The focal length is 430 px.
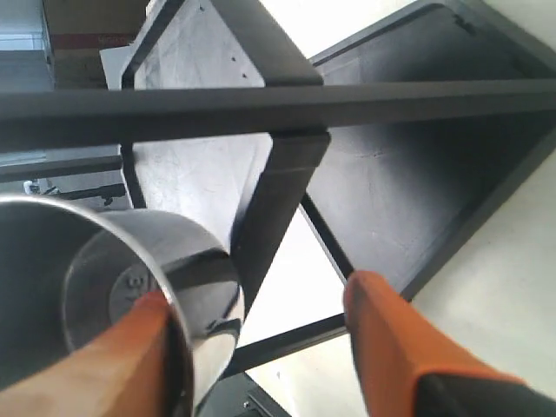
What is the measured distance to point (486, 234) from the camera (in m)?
0.28

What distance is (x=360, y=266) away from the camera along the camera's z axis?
0.39 meters

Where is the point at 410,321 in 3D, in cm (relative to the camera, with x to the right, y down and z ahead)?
(2.7, 2.7, 8.9)

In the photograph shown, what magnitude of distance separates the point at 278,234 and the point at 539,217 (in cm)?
16.6

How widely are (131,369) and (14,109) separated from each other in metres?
0.07

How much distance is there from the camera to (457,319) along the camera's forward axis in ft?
1.03

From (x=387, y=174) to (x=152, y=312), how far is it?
281mm

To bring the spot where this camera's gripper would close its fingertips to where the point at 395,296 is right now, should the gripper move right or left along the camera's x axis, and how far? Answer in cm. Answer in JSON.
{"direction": "right", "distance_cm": 2.8}

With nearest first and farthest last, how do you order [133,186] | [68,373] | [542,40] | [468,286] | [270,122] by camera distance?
[68,373], [270,122], [542,40], [468,286], [133,186]

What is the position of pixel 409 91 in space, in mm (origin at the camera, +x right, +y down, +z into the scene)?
(49, -37, 159)

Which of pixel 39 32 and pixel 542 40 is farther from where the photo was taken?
pixel 39 32

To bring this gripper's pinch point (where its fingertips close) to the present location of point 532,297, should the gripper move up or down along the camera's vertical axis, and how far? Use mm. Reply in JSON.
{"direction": "down", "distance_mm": 32}

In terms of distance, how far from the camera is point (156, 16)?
227mm

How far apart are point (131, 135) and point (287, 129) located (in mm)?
47

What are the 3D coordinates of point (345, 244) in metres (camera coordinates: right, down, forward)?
(0.065, 0.051, 0.408)

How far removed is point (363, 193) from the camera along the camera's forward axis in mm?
374

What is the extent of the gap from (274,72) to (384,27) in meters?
0.19

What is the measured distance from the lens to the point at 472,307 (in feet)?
0.98

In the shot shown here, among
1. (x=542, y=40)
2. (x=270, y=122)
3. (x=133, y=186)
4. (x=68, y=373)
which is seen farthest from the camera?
(x=133, y=186)

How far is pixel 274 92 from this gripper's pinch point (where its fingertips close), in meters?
0.07

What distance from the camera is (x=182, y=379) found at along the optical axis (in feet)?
0.34

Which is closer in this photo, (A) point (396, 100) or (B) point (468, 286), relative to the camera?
(A) point (396, 100)

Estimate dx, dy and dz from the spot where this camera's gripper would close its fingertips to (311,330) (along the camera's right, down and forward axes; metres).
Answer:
(0.026, 0.073, 0.202)

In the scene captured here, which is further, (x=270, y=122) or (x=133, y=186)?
(x=133, y=186)

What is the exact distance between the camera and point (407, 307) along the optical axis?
0.311 feet

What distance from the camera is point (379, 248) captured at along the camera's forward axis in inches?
14.35

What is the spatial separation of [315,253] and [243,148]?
317mm
